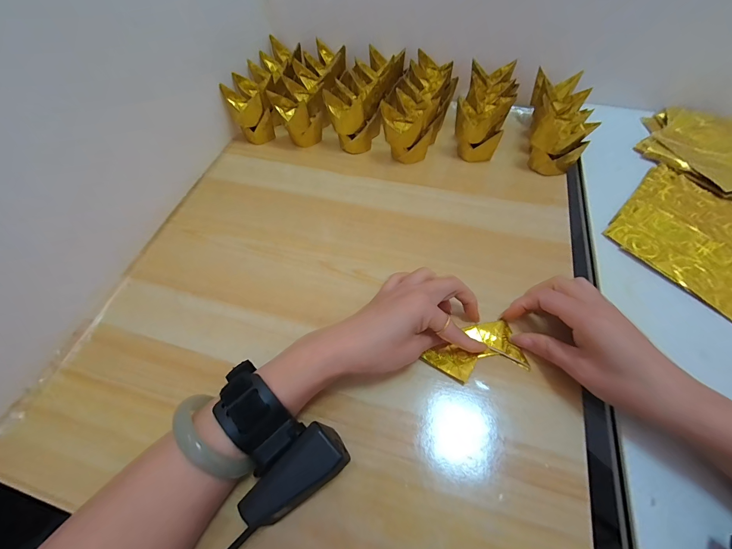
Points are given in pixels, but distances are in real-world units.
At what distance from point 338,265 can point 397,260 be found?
0.06 meters

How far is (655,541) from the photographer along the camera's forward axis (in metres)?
0.20

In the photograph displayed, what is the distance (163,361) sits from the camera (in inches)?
11.25

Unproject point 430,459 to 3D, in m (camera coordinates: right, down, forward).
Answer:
(0.049, 0.139, 0.238)

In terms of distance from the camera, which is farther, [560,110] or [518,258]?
[560,110]

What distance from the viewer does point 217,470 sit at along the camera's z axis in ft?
0.65

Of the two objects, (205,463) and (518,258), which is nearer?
(205,463)

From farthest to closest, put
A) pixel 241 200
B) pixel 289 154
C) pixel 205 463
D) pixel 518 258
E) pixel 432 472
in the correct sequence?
pixel 289 154 > pixel 241 200 > pixel 518 258 > pixel 432 472 > pixel 205 463

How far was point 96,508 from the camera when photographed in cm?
18.5

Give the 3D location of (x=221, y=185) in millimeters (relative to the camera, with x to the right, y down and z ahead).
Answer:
(-188, -115, 412)

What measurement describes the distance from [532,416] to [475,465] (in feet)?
0.20

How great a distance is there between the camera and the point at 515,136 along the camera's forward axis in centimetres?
45.1

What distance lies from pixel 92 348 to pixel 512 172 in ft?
1.65

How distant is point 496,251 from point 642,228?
151 millimetres

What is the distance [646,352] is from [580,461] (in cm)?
9.2

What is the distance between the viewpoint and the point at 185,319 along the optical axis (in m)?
0.31

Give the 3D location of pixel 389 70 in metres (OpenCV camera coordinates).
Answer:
(0.031, -0.274, 0.425)

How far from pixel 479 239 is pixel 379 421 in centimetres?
21.1

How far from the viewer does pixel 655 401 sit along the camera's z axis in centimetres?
20.7

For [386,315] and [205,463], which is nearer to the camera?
[205,463]

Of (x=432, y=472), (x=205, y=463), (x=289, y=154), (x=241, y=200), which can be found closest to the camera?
(x=205, y=463)

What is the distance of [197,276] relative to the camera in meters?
0.34

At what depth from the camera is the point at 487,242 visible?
1.117 feet
